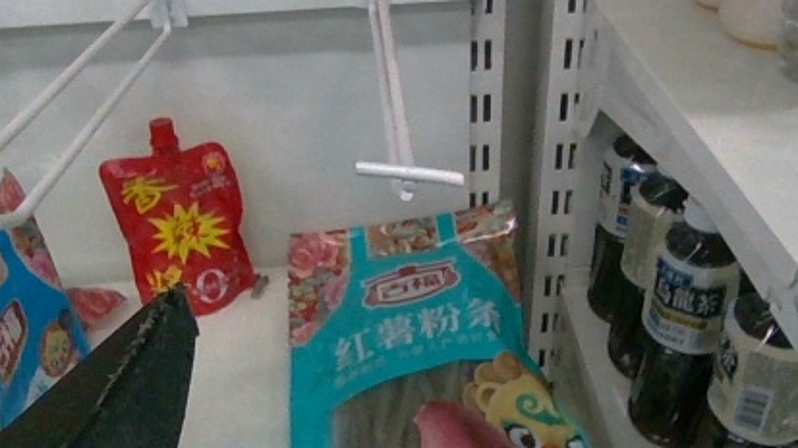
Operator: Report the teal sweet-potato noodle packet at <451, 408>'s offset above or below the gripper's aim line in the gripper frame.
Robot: down 318 mm
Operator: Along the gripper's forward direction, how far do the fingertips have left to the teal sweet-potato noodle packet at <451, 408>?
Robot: 264 mm
